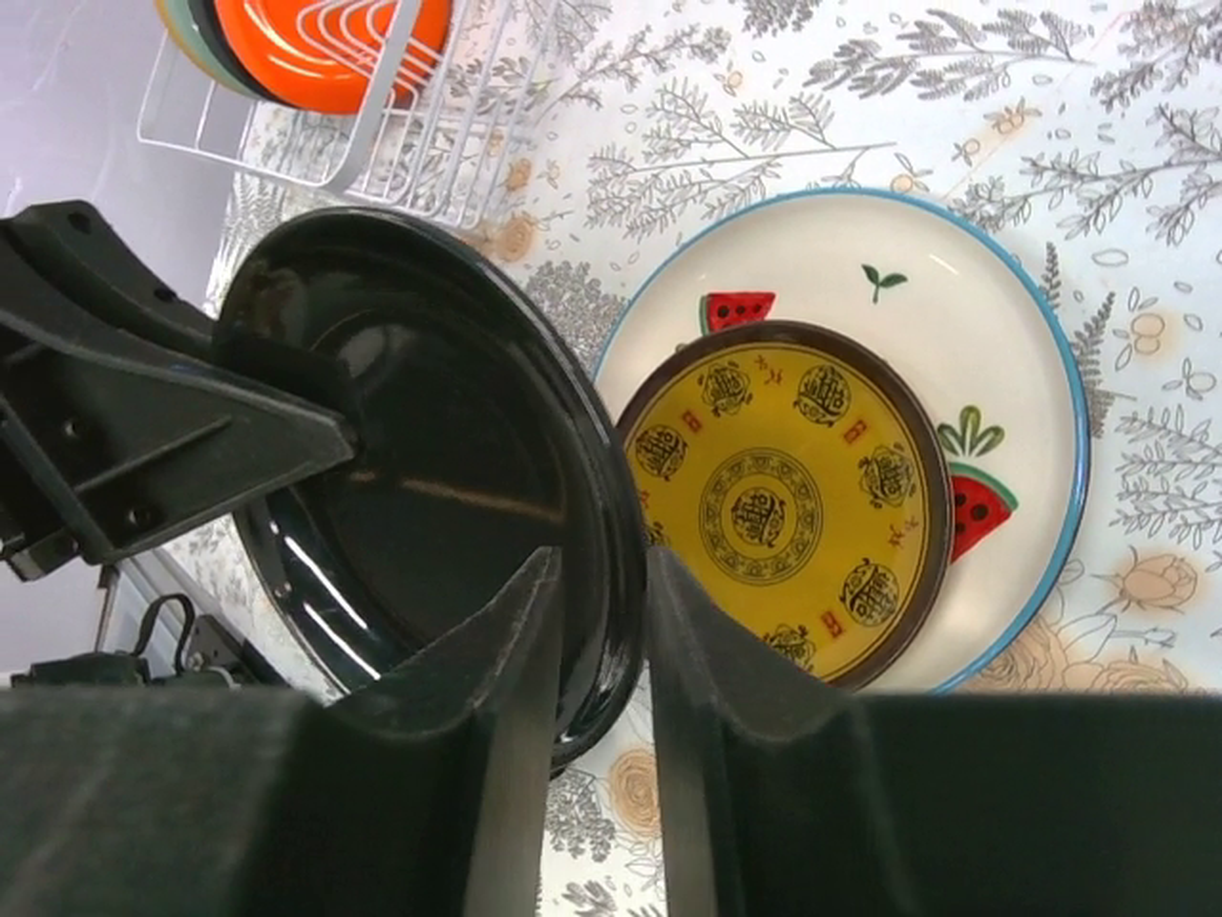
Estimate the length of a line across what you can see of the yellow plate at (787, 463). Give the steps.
Physical span ≈ 14.2 cm
Edges: (670, 358), (930, 605)
Span in pixels = √((930 − 670)² + (605 − 358)²) = 359 px
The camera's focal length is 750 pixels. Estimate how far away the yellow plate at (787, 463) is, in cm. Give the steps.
Distance = focal length × physical span ÷ span in pixels = 750 × 14.2 ÷ 359 = 29.7 cm
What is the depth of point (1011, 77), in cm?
27.9
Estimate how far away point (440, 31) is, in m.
0.499
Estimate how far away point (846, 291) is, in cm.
29.2
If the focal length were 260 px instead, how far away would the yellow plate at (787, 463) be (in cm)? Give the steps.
Distance = focal length × physical span ÷ span in pixels = 260 × 14.2 ÷ 359 = 10.3 cm
